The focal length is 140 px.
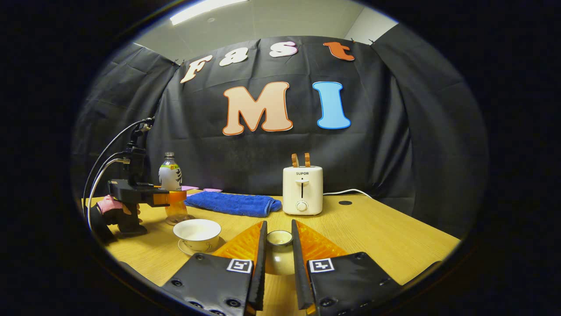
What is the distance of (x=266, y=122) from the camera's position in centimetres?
73.0

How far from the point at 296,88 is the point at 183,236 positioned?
848 millimetres

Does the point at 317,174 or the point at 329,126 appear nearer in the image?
the point at 317,174

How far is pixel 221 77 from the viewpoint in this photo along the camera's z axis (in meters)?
0.768

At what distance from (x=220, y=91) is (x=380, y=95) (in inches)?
39.41

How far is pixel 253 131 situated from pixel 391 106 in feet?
2.652

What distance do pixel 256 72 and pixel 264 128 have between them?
1.466ft

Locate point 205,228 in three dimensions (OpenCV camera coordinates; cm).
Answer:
(-14.8, 14.8, 21.8)

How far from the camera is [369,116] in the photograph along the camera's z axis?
617mm

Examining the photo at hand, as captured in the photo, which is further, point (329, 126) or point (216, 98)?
point (216, 98)

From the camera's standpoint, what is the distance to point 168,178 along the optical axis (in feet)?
0.880

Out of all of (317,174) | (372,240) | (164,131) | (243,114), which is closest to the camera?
(372,240)

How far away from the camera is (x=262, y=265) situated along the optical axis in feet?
0.215

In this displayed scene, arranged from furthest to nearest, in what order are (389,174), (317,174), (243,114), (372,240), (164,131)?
(164,131) > (243,114) > (389,174) > (317,174) > (372,240)

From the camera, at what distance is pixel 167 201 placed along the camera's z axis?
22.4cm

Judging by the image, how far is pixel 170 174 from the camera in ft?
0.896

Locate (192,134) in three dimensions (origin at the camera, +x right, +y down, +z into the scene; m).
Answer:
(-0.624, -0.212, 0.825)

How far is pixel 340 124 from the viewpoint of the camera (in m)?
0.665

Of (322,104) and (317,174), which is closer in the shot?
(317,174)

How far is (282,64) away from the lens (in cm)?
69.5

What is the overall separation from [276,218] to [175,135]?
100.6 centimetres

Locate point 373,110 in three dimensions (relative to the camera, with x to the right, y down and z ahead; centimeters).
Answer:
(50.3, -31.3, 60.3)

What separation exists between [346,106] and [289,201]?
0.622 meters
